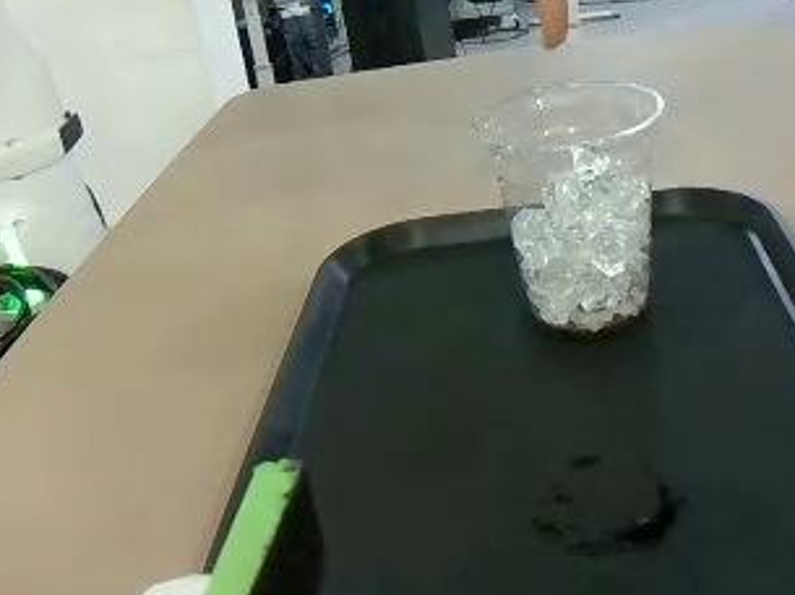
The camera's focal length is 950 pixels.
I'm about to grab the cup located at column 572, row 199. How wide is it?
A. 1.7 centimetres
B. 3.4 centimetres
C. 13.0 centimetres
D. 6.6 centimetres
D
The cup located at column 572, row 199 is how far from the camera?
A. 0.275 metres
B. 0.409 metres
B
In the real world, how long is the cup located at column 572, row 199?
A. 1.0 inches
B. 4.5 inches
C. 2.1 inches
B
